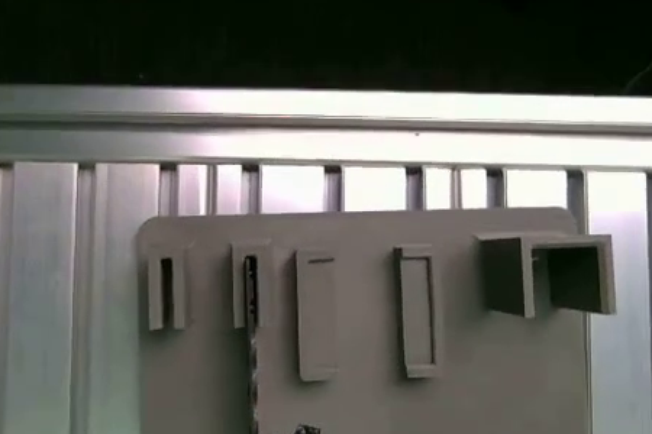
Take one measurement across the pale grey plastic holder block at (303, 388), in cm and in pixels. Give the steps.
Real size ≈ 20.9 cm
Endpoints: (141, 393), (587, 382)
Apparent size = √((587 − 141)² + (393 − 382)²) = 446 px
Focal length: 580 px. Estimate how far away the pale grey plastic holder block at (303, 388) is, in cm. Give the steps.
Distance = focal length × real size ÷ apparent size = 580 × 20.9 ÷ 446 = 27.2 cm
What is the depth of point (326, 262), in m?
0.261
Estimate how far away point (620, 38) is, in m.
1.115
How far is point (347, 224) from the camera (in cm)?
27.0
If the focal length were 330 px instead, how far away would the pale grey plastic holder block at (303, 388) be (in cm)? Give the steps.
Distance = focal length × real size ÷ apparent size = 330 × 20.9 ÷ 446 = 15.5 cm
